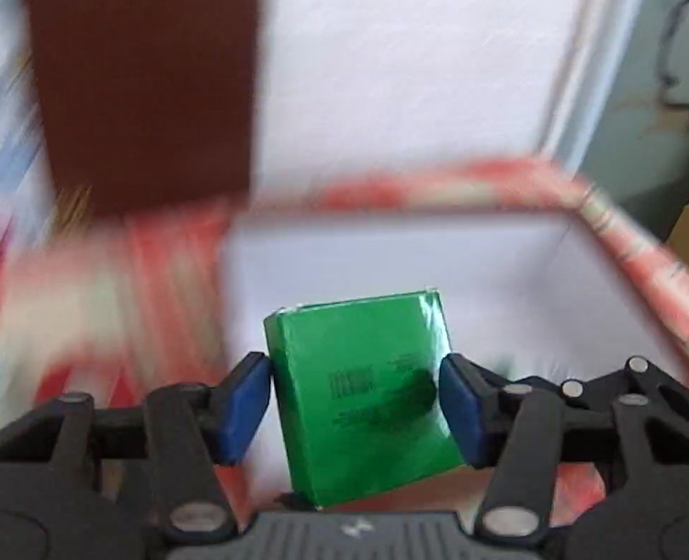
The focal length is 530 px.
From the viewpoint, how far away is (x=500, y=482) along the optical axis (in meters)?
0.070

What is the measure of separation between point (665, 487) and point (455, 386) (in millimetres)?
62

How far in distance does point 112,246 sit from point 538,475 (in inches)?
16.44

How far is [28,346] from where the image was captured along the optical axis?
332mm

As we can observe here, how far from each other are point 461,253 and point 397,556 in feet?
1.182

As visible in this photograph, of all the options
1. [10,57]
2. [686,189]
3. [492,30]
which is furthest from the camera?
[686,189]

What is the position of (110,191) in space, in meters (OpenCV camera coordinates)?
(-0.204, -0.074, 0.425)

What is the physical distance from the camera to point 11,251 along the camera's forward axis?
40.0cm

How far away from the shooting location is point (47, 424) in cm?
8.2

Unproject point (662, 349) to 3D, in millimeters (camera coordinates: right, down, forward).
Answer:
(217, 51, 315)

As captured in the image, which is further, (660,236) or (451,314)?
(660,236)

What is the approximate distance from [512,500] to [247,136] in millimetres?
447

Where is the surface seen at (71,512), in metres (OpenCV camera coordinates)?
(-0.037, 0.032, 0.060)

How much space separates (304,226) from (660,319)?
0.830ft

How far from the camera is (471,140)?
67.7cm

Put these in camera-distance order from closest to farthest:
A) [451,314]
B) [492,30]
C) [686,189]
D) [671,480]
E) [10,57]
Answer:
[671,480]
[10,57]
[451,314]
[492,30]
[686,189]

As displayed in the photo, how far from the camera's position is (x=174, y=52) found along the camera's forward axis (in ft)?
1.252

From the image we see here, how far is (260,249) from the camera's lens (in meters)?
0.336

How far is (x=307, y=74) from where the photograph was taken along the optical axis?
0.486 metres

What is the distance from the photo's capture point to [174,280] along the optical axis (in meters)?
0.403

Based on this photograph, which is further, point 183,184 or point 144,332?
point 183,184

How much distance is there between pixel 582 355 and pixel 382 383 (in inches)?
12.43

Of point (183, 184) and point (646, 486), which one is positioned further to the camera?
point (183, 184)
